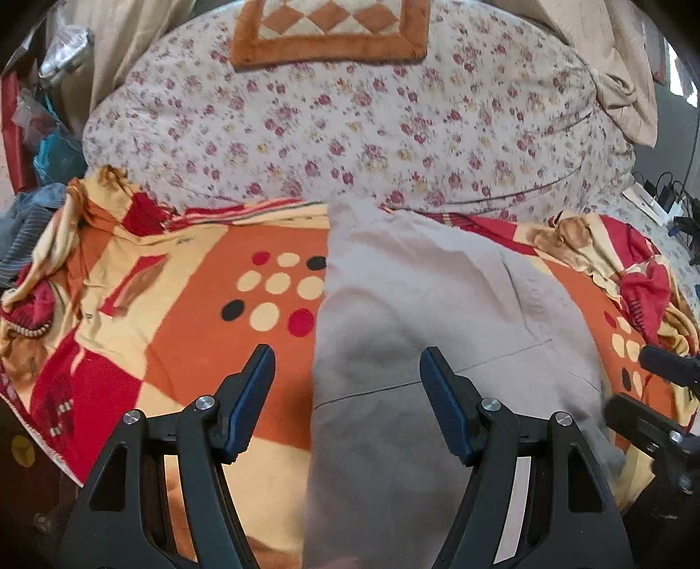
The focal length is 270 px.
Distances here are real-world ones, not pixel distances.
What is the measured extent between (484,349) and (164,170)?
643mm

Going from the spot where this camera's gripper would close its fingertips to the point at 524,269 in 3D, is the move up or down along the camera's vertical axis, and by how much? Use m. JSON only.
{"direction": "up", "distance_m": 0.049}

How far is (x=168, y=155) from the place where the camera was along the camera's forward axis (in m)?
0.448

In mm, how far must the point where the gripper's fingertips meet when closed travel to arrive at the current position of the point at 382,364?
51

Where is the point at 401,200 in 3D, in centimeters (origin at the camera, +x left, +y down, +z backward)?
(-9.8, -15.5, -46.3)

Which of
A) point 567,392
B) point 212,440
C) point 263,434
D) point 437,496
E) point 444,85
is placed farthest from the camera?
point 444,85

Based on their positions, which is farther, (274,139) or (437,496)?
(274,139)

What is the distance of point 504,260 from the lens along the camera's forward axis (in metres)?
0.190

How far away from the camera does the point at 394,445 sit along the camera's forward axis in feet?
0.433

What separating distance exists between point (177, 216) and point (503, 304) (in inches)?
22.25

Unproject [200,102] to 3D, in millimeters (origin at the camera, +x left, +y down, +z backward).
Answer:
(324, -407, -427)

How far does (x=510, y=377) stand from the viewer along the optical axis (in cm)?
14.6

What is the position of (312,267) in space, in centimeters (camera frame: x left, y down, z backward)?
(4.3, -2.4, -33.6)

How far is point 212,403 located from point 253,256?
1.014 feet

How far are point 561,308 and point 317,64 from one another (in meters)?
0.551

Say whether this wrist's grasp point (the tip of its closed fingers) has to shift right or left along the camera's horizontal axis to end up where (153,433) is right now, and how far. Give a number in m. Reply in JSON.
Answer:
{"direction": "left", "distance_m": 0.062}

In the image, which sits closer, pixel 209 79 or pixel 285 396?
pixel 285 396

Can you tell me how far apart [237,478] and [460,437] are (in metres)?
0.177

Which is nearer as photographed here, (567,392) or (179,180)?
(567,392)

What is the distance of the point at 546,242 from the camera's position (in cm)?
39.8

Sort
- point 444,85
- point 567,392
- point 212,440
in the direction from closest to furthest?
point 212,440
point 567,392
point 444,85

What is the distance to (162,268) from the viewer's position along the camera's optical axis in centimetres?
32.8

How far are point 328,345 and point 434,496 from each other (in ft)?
0.417

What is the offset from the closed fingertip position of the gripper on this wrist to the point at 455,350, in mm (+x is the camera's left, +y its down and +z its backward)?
(-74, 8, -40)

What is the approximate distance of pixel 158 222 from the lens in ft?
1.446

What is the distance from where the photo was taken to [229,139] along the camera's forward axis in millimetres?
447

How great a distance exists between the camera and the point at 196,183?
1.512 ft
